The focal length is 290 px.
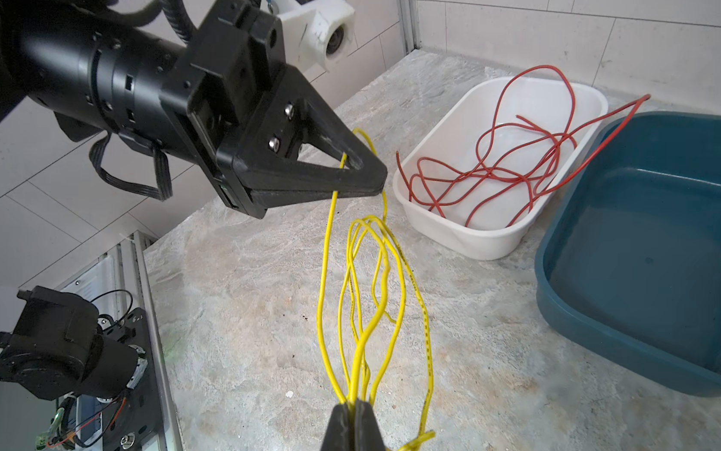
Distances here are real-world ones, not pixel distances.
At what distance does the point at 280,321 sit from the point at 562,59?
58.2cm

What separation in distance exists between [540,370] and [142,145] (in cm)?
34.3

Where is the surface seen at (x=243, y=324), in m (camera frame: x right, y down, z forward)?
(-0.158, 0.126, 0.377)

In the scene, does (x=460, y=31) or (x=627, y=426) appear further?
(x=460, y=31)

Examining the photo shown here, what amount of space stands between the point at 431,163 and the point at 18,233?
69.1 cm

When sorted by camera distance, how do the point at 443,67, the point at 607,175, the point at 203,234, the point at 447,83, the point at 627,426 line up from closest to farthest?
the point at 627,426 → the point at 607,175 → the point at 203,234 → the point at 447,83 → the point at 443,67

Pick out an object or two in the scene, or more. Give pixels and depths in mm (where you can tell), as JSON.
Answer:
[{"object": "blue tub", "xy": [671, 253], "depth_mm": 287}, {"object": "loose red wire", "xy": [491, 174]}, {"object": "white tray", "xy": [483, 241], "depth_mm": 293}]

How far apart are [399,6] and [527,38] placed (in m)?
0.299

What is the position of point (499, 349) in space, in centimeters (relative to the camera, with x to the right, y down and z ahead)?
(13.5, 11.4, 27.6)

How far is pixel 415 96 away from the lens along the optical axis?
1.924 ft

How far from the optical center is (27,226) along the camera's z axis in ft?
1.589

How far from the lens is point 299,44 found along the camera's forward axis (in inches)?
7.95

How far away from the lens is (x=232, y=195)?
0.576ft

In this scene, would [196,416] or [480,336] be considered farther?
[196,416]

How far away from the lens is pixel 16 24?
14.9 cm

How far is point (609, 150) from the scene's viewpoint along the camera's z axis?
1.109ft

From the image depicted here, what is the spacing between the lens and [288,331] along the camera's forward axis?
35.1cm

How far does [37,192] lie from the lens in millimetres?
475
